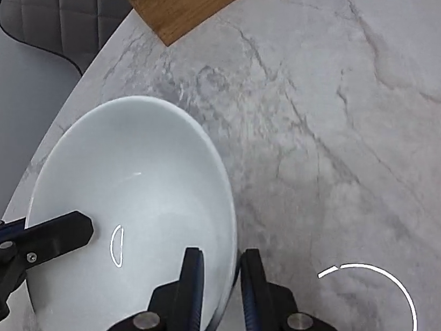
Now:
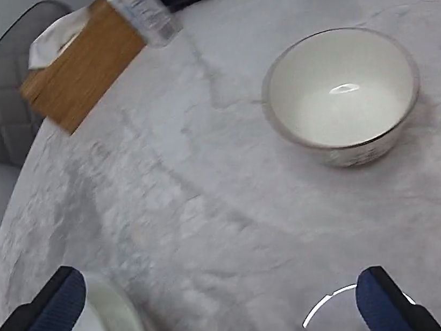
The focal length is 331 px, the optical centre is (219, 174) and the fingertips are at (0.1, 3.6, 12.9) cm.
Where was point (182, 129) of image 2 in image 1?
[336, 93]
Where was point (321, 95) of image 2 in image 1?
out of view
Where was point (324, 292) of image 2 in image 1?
out of view
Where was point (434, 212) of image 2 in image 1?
out of view
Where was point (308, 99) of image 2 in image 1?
out of view
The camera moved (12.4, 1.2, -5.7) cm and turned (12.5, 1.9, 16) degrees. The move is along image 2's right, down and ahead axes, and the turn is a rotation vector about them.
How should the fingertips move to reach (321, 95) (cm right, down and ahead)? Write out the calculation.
Same point in image 1: out of view, so can't triangulate
Estimated depth ~ 26.8 cm
Right of the camera ~ 8.7 cm
Down from the camera ~ -6.7 cm
From the fingertips = (right, down, depth) - fingertips = (8.7, -6.7, 26.8) - (0.1, 3.6, 12.9) = (8.6, -10.3, 13.9) cm
Between the fingers? no
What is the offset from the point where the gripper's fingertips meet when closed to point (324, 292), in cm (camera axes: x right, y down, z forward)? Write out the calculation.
Same point in image 1: out of view, so can't triangulate
Estimated depth ~ 21.4 cm
Right of the camera ~ 7.4 cm
Down from the camera ~ 8.3 cm
From the fingertips = (right, down, depth) - fingertips = (7.4, 8.3, 21.4) - (0.1, 3.6, 12.9) = (7.3, 4.7, 8.5) cm
Between the fingers? no
